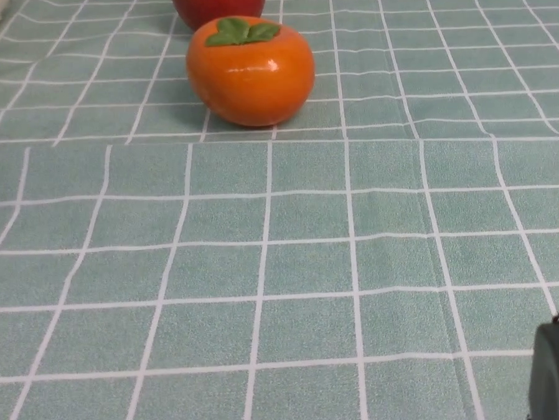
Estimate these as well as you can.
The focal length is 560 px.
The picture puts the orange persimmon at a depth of 13.8 inches.
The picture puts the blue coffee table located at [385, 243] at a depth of 12.1 inches.
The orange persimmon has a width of 3.3 inches.
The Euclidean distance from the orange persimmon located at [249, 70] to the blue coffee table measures 5.5 inches.
